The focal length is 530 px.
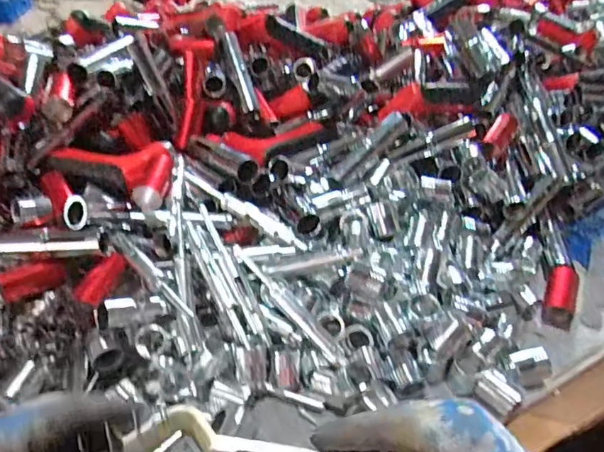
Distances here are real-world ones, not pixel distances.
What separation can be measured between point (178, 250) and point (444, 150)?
0.375 meters

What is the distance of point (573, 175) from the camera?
2.154 feet

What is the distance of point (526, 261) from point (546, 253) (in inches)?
1.10

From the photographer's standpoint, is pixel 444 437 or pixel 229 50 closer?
pixel 444 437

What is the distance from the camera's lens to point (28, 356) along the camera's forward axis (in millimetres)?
479

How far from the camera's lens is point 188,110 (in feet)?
2.150

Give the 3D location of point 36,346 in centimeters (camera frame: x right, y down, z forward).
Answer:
(-25.2, 11.5, 48.6)

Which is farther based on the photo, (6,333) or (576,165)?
(576,165)

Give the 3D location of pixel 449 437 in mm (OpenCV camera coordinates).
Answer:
(75, 108, 267)

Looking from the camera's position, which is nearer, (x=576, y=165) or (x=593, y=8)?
(x=576, y=165)

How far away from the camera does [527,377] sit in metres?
0.494

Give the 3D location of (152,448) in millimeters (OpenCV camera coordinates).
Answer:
(-121, 181, 417)

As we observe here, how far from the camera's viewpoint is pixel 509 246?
0.615 metres

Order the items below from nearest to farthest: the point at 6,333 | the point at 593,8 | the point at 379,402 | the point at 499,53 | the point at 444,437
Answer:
the point at 444,437 → the point at 379,402 → the point at 6,333 → the point at 499,53 → the point at 593,8

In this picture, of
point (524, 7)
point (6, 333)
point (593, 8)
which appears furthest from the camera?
point (524, 7)

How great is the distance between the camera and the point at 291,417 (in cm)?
45.4

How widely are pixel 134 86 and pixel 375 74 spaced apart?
0.323 m

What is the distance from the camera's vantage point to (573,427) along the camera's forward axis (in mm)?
453

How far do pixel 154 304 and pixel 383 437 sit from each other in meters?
0.294

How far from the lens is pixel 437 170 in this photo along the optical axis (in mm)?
643

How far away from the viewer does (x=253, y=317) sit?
480 mm

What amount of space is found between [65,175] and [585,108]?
702mm

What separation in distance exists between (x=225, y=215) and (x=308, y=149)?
0.161 meters
